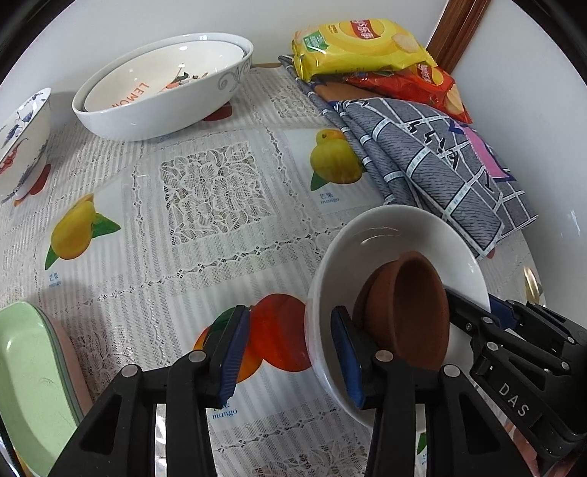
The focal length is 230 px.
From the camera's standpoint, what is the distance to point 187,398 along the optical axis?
0.052m

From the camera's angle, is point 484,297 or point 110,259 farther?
point 110,259

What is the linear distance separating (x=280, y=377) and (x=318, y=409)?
34 mm

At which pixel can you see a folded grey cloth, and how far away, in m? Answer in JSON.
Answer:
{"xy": [428, 159], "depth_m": 0.151}

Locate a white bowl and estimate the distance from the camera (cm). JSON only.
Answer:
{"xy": [390, 224], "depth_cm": 12.3}

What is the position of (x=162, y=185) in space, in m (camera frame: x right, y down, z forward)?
(-0.104, -0.044, 0.164)

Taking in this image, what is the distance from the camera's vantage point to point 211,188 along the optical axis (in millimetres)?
171

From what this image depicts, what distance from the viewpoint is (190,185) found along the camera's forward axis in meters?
0.169

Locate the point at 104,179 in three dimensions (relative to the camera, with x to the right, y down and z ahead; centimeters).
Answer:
(-17.5, -5.8, 16.0)

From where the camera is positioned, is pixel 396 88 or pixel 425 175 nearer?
pixel 425 175

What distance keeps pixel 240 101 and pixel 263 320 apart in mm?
231

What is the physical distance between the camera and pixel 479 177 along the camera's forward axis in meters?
0.211

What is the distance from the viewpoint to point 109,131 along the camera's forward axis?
5.31 inches

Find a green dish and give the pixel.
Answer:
(25, 380)

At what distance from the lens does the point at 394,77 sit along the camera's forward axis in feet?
0.798

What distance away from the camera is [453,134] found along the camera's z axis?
0.210m

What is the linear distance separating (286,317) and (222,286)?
0.148 ft

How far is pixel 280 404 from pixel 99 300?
145 mm

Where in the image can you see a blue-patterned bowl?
[17,140]

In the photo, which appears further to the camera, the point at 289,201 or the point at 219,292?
the point at 289,201

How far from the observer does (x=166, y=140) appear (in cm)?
18.8
